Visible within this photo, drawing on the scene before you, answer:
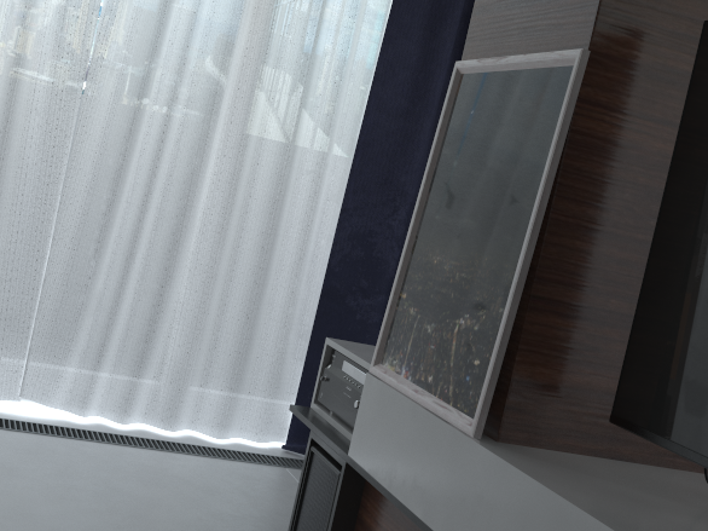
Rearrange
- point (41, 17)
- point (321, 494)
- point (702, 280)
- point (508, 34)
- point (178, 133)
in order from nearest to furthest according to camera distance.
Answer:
point (702, 280) → point (508, 34) → point (321, 494) → point (41, 17) → point (178, 133)

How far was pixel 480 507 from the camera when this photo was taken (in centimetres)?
181

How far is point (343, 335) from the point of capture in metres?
3.58

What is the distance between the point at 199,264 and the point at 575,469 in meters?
1.83

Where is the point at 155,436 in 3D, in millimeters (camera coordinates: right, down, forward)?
(-629, 538, 3369)

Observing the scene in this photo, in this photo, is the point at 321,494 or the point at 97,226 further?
the point at 97,226

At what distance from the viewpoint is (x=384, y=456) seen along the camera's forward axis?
218cm

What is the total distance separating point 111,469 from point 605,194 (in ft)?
5.38

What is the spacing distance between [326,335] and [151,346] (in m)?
0.59

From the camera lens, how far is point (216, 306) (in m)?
3.46

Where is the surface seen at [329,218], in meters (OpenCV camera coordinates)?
(-0.08, -0.16, 3.56)

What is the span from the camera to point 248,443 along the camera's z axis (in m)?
3.56

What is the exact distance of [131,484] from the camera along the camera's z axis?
2.83 metres

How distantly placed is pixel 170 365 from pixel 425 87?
1238mm

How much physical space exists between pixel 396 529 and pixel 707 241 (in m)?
0.88

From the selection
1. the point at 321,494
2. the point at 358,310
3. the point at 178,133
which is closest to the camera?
the point at 321,494

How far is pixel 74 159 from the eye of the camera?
321 cm

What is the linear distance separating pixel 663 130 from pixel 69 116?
1.90 m

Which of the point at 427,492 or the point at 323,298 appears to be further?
the point at 323,298

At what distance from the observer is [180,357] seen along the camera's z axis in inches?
134

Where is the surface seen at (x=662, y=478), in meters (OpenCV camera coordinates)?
(0.54, 0.38, 1.93)

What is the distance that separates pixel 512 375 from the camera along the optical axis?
6.24 feet

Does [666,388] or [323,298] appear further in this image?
[323,298]
